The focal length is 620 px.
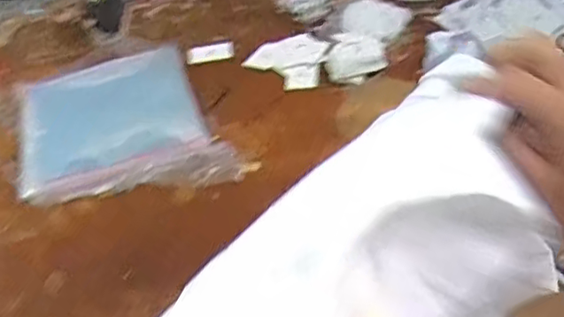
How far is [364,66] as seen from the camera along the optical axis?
4.128ft

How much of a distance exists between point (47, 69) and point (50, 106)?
29.8 cm

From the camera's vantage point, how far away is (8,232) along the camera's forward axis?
1.01 m

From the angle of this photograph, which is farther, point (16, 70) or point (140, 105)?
point (16, 70)

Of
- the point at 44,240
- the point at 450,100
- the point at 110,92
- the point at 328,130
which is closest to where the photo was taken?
the point at 450,100

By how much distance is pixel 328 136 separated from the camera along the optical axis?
109.8 cm

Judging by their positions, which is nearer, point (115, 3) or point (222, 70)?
point (222, 70)

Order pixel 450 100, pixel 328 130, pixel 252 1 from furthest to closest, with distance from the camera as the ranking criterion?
pixel 252 1, pixel 328 130, pixel 450 100

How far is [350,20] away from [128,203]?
2.149 ft

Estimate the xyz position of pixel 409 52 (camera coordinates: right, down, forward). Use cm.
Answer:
(26.1, -21.7, 126.6)

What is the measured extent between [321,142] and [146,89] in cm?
37.4

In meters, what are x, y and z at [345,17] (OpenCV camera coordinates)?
(0.143, -0.316, 1.384)

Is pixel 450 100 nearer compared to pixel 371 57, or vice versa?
pixel 450 100

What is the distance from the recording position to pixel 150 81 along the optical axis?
1223mm

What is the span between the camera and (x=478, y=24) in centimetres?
135.9

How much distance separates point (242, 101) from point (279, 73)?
0.12m

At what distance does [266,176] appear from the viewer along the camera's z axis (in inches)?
40.89

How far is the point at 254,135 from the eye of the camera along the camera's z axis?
1.10 meters

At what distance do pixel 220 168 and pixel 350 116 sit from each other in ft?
0.95

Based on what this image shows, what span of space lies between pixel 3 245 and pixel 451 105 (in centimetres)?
86.4

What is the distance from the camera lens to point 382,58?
1223 millimetres

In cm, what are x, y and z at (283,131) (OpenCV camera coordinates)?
(0.3, -4.7, 108.3)

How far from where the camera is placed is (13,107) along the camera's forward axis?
50.38 inches
